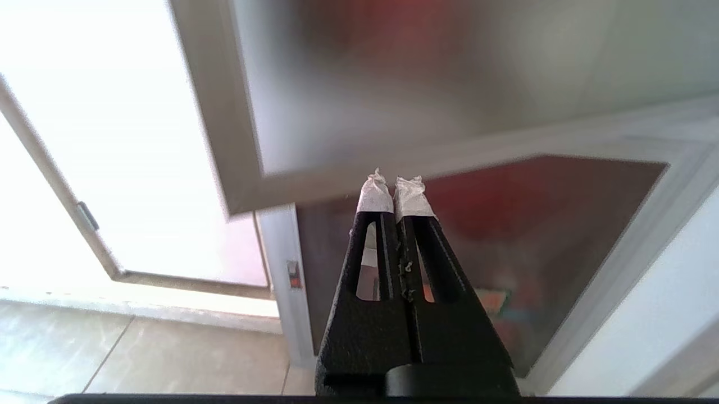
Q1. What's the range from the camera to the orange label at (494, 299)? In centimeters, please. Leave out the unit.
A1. 70.2

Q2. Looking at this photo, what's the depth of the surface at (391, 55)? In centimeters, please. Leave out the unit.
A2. 24.2

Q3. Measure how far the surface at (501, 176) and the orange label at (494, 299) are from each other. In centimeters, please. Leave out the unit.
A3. 28.8

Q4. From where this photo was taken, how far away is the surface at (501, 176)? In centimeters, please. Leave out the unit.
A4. 53.4

